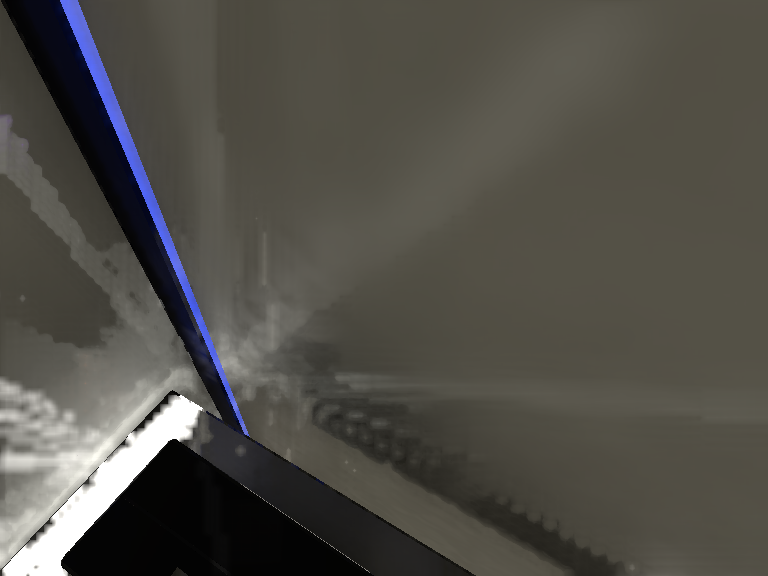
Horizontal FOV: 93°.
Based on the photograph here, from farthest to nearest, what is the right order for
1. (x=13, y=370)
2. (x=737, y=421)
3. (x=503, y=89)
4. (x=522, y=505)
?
(x=522, y=505)
(x=13, y=370)
(x=737, y=421)
(x=503, y=89)

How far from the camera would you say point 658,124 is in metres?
0.068

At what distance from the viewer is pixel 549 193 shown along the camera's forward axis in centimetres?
8.6

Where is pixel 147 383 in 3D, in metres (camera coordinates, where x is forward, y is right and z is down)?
(0.263, -0.171, 0.069)

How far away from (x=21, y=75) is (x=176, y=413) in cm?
24.0

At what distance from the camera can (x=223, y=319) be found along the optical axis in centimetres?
23.5

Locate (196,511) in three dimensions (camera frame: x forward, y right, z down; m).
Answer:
(0.130, -0.067, 0.080)

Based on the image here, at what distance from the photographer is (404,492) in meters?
0.324

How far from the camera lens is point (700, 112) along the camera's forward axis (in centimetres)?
6.4

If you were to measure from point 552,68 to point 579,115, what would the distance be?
11mm

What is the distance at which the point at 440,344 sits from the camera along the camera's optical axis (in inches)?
5.78

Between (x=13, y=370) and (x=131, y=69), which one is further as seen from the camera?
(x=13, y=370)

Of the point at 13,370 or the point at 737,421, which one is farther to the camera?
the point at 13,370

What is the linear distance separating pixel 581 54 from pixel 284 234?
4.33 inches

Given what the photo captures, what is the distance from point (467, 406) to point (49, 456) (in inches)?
9.48

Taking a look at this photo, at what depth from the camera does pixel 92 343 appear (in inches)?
7.92

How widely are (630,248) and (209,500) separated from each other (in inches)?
6.18

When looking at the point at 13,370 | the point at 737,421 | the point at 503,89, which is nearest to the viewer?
the point at 503,89

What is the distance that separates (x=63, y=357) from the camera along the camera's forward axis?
188mm

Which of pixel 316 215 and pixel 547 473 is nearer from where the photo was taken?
pixel 316 215

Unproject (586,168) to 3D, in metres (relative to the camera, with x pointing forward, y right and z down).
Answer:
(0.079, 0.044, -0.026)

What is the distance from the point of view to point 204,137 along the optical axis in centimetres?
12.6

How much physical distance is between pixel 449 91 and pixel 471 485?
238 millimetres
